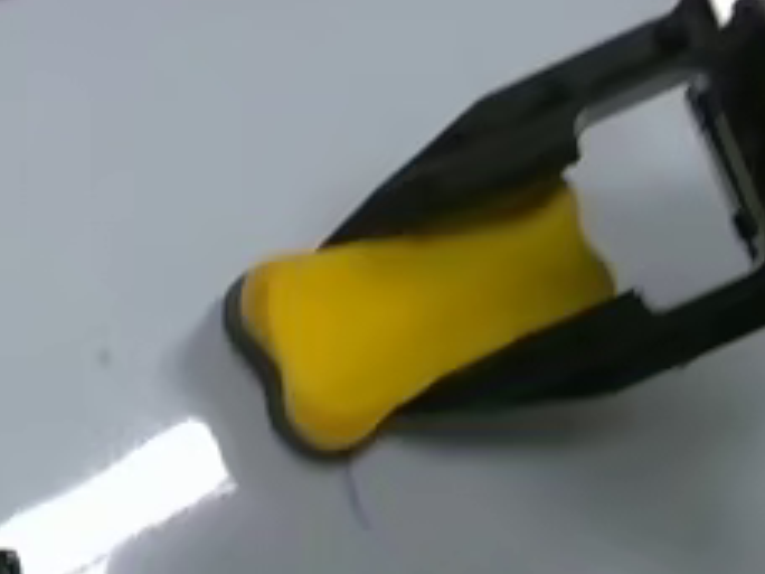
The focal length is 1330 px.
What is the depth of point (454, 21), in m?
0.286
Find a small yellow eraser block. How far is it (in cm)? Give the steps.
Position in the image: (353, 327)
Edges: (268, 376), (580, 220)
Size in pixels = sqrt((580 - 268)^2 + (376 - 220)^2) = 349 px
Actual size ≈ 6.3 cm
Depth = focal length * actual size / size in pixels = 1330 * 6.3 / 349 = 24.0 cm
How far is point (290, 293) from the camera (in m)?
0.226
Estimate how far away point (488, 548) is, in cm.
24.4
